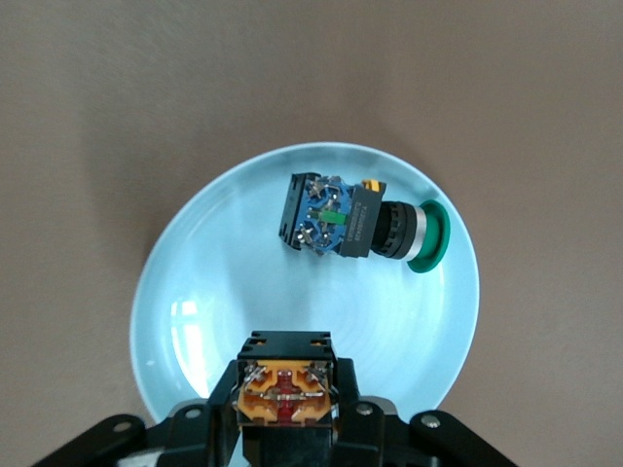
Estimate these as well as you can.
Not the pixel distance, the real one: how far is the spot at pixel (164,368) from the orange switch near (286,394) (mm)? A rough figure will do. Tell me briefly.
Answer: 90 mm or so.
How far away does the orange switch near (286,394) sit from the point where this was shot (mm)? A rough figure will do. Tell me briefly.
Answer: About 127 mm from the camera.
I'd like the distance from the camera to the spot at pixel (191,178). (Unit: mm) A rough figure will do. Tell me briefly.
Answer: 179 mm, roughly.
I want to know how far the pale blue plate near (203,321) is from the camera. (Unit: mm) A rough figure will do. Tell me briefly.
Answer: Looks like 192 mm.
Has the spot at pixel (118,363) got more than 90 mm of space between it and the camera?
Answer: yes
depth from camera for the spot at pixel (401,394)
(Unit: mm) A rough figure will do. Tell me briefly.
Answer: It's roughly 236 mm from the lens.
